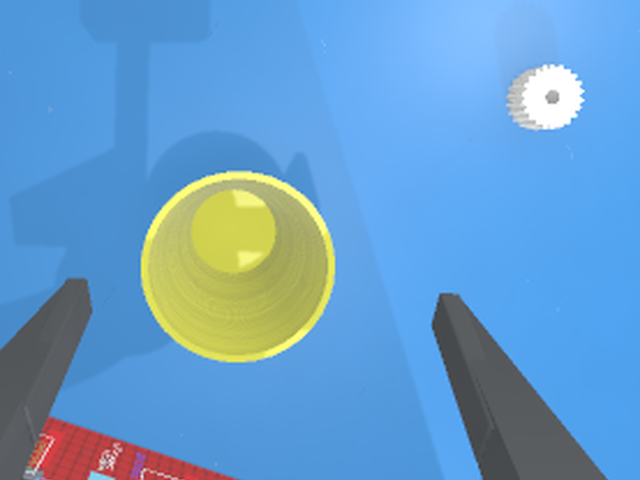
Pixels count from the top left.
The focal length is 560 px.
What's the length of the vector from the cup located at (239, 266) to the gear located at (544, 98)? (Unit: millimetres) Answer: From the cup located at (239, 266) to the gear located at (544, 98) it is 205 millimeters.
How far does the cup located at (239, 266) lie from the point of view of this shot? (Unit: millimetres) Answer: The distance from the camera to the cup located at (239, 266) comes out to 334 millimeters.
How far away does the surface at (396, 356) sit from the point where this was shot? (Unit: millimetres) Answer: The distance from the camera to the surface at (396, 356) comes out to 366 millimeters.
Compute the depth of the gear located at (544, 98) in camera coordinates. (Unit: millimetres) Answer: From where the picture was taken, the gear located at (544, 98) is about 335 millimeters away.
